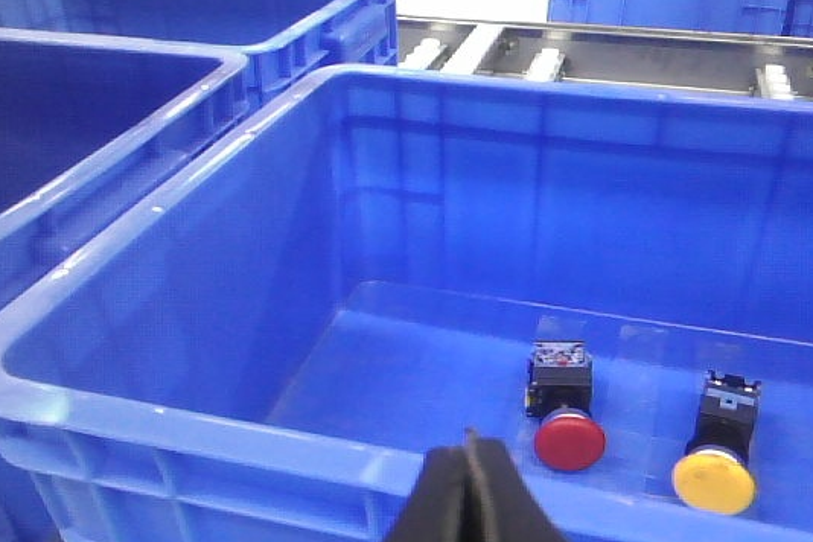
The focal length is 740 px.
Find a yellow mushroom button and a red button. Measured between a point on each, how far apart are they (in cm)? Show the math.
Yellow mushroom button: pixel (711, 480), depth ~ 35.4 cm
Red button: pixel (570, 440), depth ~ 37.9 cm
Offset across the image ~ 6.4 cm
Depth offset = 37.9 - 35.4 = 2.5 cm
Distance = sqrt(offset across the image**2 + depth offset**2) = sqrt(6.4**2 + 2.5**2) = 6.9 cm
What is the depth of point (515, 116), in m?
0.433
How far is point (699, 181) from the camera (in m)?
0.426
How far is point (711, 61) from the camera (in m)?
0.893
